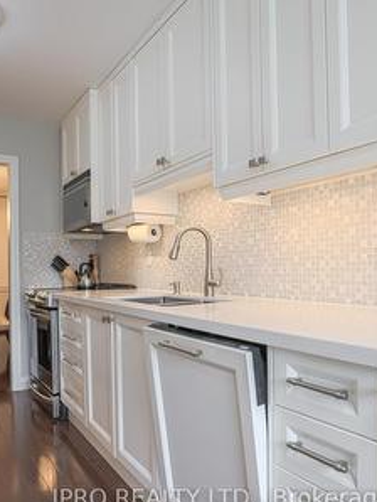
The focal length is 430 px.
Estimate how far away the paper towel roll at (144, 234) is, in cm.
285.4
